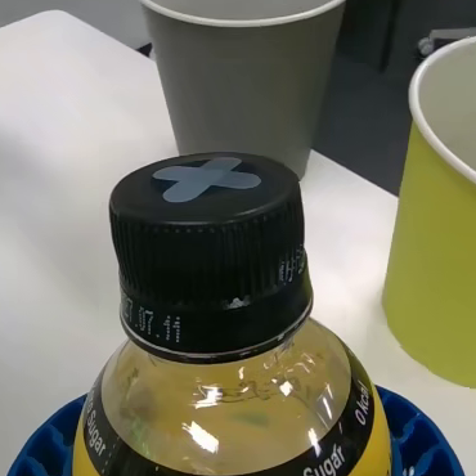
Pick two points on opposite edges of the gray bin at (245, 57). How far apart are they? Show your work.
Actual size ≈ 17.5 cm
Edges: (147, 27), (331, 63)
Size in pixels = √((331 - 147)² + (63 - 27)²) = 187 px
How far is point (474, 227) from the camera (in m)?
0.298
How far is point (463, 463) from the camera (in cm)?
38.8
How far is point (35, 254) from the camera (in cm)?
53.8
